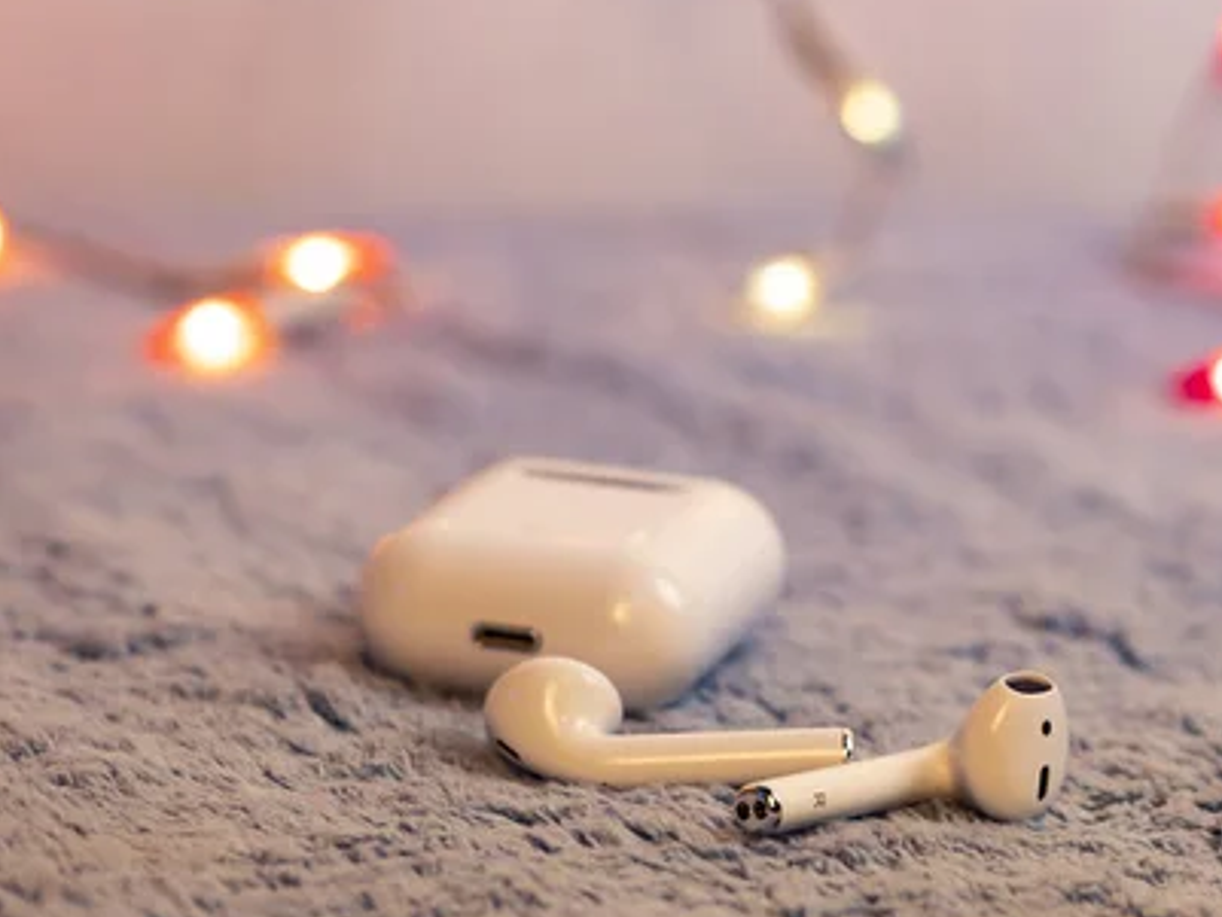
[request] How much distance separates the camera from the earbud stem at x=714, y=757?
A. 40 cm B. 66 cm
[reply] A.
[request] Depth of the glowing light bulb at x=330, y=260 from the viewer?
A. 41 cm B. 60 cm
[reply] B.
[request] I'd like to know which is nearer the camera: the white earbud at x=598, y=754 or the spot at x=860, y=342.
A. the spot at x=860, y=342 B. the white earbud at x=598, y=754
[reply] B.
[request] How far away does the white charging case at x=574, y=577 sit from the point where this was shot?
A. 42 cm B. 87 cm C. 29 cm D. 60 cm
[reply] A.
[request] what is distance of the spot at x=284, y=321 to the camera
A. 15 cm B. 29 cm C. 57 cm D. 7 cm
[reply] C.
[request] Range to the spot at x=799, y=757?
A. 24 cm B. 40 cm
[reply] B.
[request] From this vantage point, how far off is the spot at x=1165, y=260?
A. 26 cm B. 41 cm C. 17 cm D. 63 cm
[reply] D.
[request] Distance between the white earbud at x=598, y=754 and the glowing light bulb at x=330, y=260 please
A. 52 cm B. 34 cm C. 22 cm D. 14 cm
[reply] C.
